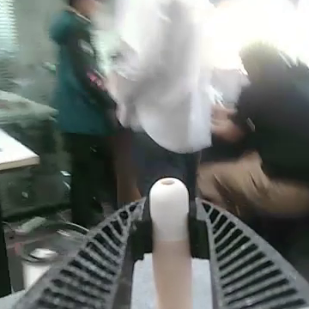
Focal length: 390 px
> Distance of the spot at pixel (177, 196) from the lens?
I'd estimate 127 millimeters.
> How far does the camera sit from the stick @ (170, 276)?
Close to 134 millimeters.
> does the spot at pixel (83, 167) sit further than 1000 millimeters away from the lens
Yes
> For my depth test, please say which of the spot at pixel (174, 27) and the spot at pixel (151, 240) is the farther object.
The spot at pixel (174, 27) lies farther out.
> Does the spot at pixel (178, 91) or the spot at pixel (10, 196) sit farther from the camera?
My answer is the spot at pixel (10, 196).
